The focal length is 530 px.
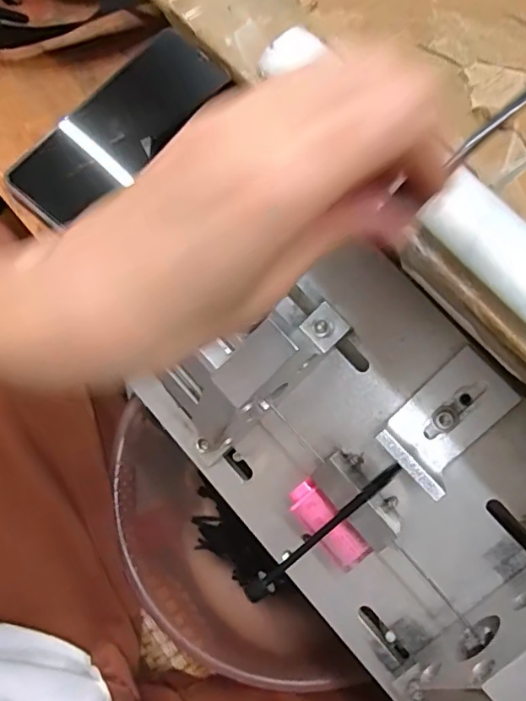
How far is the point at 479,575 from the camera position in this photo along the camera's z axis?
0.26m

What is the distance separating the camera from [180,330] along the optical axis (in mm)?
149

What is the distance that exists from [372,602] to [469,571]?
0.05 metres

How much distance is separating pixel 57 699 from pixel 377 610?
0.696ft

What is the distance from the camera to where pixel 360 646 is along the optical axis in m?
0.27

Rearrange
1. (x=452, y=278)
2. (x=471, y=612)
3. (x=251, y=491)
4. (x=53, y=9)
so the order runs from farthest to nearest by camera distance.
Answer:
(x=53, y=9)
(x=251, y=491)
(x=471, y=612)
(x=452, y=278)

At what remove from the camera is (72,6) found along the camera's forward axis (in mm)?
425

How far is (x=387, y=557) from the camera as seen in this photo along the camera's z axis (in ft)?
0.91

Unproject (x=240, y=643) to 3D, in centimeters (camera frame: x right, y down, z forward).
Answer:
(-2.1, 28.9, 51.0)

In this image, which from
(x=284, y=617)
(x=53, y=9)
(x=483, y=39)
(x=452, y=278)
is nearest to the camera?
(x=452, y=278)

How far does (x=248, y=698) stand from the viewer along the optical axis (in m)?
0.45

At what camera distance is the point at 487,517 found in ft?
0.85

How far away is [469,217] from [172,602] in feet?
1.59

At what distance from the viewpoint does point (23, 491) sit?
40.2 centimetres

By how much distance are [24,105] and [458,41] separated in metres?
0.32

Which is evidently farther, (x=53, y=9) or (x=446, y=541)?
(x=53, y=9)

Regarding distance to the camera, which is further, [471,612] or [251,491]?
[251,491]

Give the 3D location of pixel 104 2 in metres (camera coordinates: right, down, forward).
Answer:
(-0.116, -0.257, 0.421)

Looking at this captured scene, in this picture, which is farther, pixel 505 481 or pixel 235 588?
pixel 235 588

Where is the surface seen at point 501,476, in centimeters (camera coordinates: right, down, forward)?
(12.2, 6.5, 26.0)

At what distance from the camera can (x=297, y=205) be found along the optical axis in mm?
130

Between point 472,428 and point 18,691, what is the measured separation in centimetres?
31.3

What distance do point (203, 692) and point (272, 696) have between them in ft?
0.22
